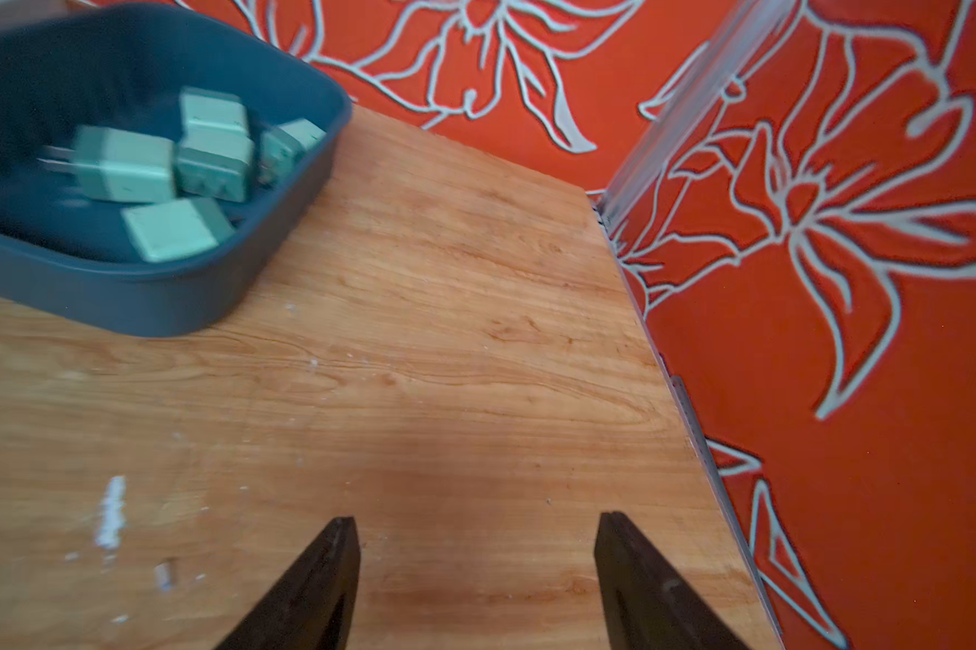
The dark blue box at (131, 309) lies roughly 18.9 centimetres from the fingertips.
